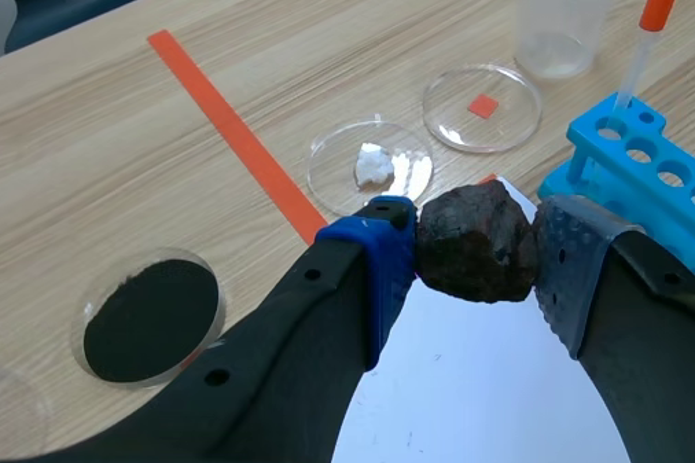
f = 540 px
**Question:** Starting from the centre of the picture, which direction leads toward the white paper seen at (480, 434), right or left?
Options: left | right
**Answer:** right

**Question:** If the photo were rotated a quarter turn counterclockwise, would the white paper seen at (480, 434) end up nearer the bottom or top?
Options: bottom | top
**Answer:** top

